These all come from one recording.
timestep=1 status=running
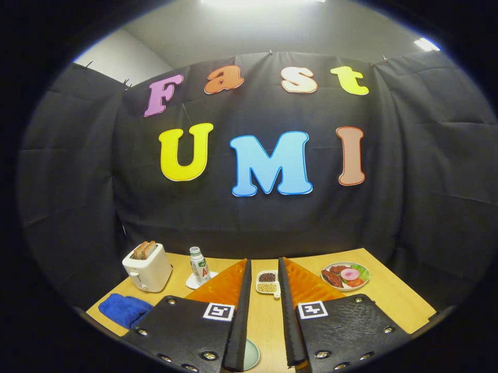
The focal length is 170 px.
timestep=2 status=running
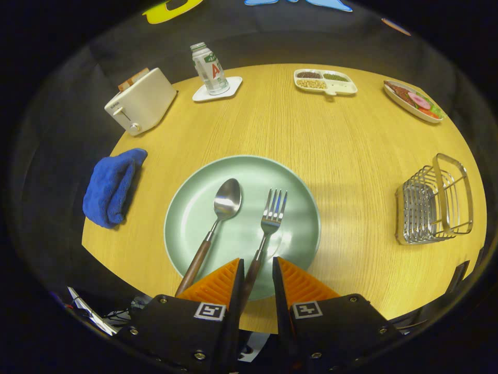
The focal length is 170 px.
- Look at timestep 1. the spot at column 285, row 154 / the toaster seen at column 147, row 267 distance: 26.5 inches.
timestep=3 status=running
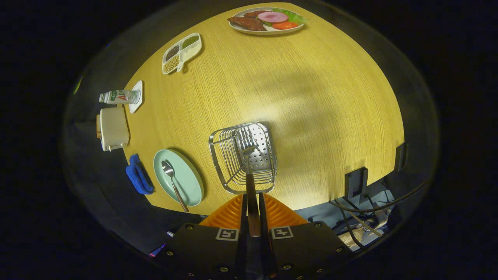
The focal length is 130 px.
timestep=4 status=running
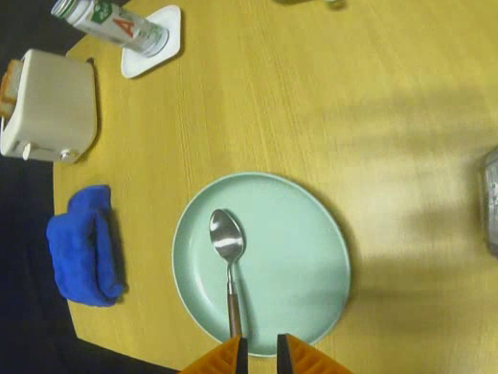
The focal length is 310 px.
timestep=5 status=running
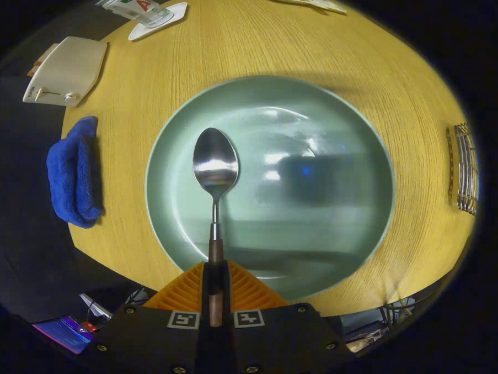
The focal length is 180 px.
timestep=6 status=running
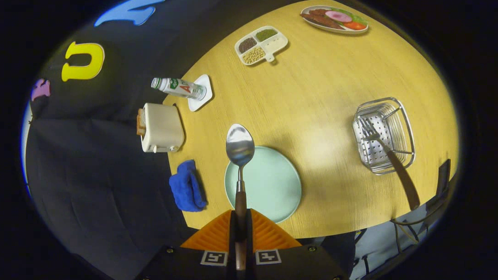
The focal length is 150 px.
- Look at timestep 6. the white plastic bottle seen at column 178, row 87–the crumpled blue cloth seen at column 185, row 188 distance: 14.0 inches.
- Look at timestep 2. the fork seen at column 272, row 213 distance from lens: 7.8 inches.
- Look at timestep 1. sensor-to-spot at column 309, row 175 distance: 25.4 inches.
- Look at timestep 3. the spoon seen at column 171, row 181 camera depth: 12.4 inches.
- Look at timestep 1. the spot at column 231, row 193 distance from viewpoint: 26.5 inches.
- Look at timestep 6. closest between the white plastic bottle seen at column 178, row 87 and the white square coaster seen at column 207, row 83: The white plastic bottle.
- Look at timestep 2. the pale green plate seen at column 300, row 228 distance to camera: 7.0 inches.
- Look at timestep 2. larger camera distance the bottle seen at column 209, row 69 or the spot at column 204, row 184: The bottle seen at column 209, row 69.
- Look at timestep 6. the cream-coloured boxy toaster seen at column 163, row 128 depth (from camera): 16.9 inches.
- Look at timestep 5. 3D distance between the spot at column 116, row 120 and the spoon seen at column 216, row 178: 7.4 inches.
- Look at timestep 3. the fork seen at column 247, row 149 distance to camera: 9.2 inches.
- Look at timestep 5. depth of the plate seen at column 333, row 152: 4.7 inches.
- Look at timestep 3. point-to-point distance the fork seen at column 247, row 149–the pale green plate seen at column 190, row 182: 8.2 inches.
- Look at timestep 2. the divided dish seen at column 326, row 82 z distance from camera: 12.1 inches.
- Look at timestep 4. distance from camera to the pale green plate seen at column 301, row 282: 11.0 inches.
